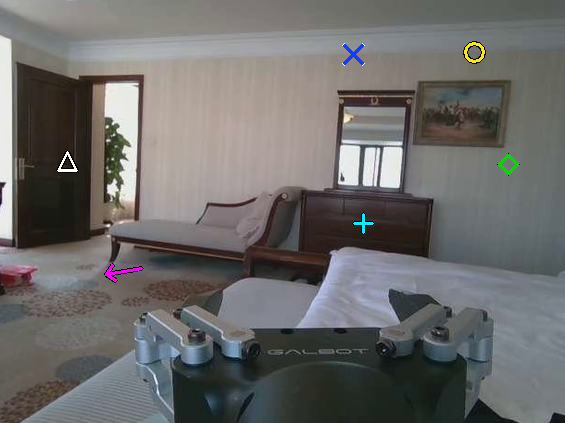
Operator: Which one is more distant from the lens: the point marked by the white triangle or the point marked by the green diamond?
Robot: The point marked by the white triangle, it's more distant.
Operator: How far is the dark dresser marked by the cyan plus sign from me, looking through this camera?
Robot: Maybe 3.23 metres.
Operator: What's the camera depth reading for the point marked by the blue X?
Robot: The depth is 3.61 metres.
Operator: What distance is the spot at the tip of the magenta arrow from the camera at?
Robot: It's roughly 3.26 metres from the lens.
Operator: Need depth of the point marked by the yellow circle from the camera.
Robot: The depth is 3.31 metres.
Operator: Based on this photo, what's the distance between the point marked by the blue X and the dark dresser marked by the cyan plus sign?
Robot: Best guess: 1.71 metres.
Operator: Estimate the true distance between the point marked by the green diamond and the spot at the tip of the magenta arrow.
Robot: ~3.78 metres
